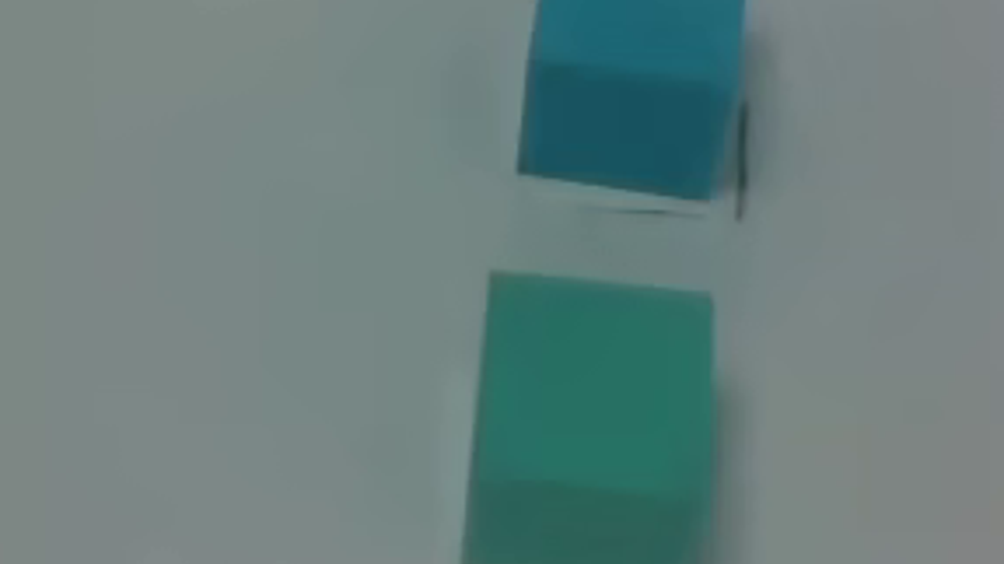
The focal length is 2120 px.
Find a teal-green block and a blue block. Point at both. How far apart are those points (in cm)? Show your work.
Teal-green block: at (596, 429), depth ≈ 36.1 cm
Blue block: at (634, 36), depth ≈ 41.3 cm
Offset across the image ≈ 7.1 cm
Depth offset = 41.3 − 36.1 = 5.2 cm
Total distance = √(offset across the image² + depth offset²) = √(7.1² + 5.2²) = 8.8 cm
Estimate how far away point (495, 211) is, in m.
0.43
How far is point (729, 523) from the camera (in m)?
0.39
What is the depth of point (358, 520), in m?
0.39
